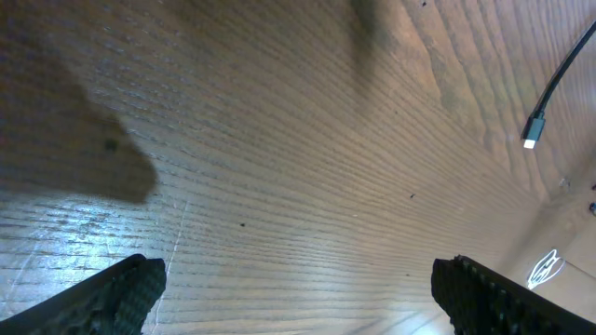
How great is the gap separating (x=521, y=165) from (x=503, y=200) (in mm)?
45

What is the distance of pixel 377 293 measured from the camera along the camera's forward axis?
0.850 feet

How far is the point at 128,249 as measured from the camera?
0.113 m

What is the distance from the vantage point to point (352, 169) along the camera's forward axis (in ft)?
0.540

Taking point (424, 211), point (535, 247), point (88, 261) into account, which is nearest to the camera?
point (88, 261)

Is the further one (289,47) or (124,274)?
(289,47)

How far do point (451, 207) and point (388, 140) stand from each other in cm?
13.1

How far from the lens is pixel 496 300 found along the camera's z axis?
69 mm

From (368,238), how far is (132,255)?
145 mm

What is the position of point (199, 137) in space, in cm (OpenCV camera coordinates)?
(-3.6, -1.1, 10.9)

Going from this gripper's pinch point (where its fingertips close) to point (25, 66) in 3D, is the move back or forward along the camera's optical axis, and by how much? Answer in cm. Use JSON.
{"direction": "back", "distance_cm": 1.9}

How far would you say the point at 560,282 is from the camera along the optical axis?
81.2cm

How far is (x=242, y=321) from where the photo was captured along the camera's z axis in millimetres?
172

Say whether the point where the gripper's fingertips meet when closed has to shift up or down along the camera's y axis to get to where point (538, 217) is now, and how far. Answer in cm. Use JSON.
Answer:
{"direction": "down", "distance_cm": 4.5}

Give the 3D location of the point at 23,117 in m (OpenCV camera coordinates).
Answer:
(-0.074, -0.013, 0.080)

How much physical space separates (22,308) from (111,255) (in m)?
0.030

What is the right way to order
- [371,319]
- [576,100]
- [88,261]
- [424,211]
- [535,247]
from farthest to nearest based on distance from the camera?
[535,247] > [576,100] > [371,319] > [424,211] > [88,261]

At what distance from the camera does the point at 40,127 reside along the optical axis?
8.3 cm

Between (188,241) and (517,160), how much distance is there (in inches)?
12.68

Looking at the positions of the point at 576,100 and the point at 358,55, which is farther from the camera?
the point at 576,100

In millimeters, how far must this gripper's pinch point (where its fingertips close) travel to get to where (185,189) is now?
54

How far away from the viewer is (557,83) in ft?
0.877

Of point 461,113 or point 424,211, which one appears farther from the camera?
point 424,211

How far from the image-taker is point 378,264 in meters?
0.234

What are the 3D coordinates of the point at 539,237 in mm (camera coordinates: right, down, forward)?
(442, 129, 551)

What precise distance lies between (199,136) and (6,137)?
5.1cm

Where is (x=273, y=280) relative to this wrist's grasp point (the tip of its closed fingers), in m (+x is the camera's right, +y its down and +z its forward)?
(-0.014, 0.030, 0.075)
